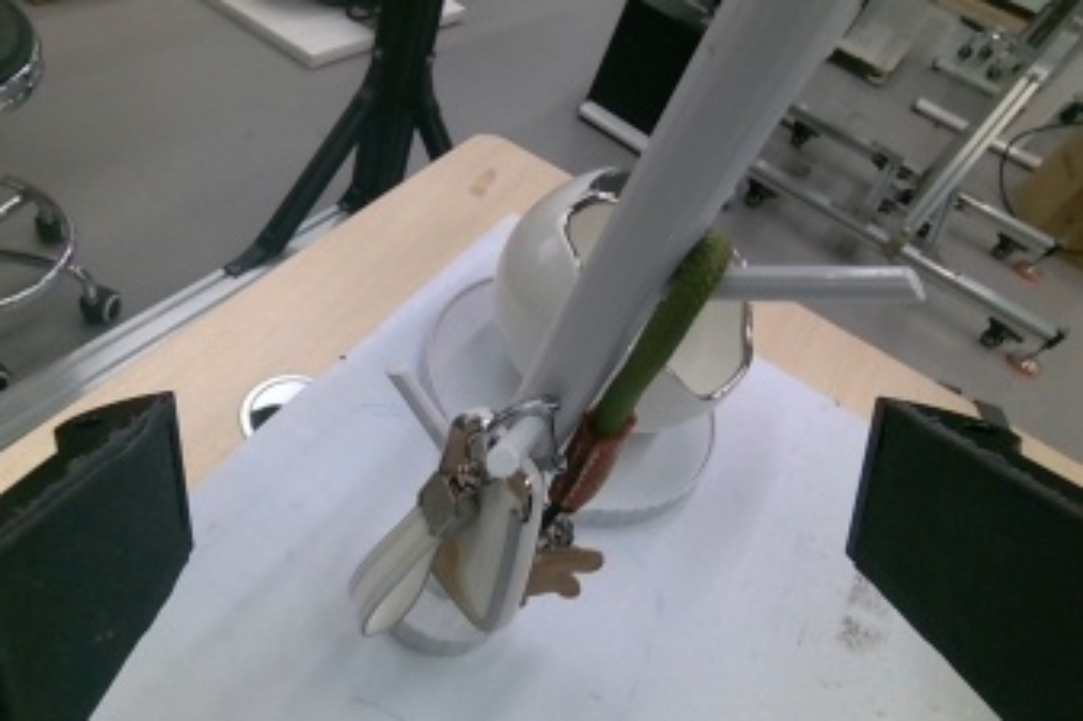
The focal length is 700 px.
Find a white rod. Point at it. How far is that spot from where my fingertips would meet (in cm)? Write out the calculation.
Where the fingertips would meet: at (508, 430), depth: about 11.4 cm
White rod: at (770, 40), depth: about 12.1 cm
Ahead = object depth - fingertip depth = 12.1 - 11.4 = 0.7 cm
Right of the fingertips: about 4.7 cm
Down from the fingertips: about -6.8 cm
Straight-line distance = sqrt(ahead^2 + right^2 + down^2) = sqrt(0.7^2 + 4.7^2 + (-6.8)^2) = 8.3 cm
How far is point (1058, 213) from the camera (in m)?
2.17
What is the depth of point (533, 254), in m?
0.32
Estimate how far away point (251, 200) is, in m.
1.43
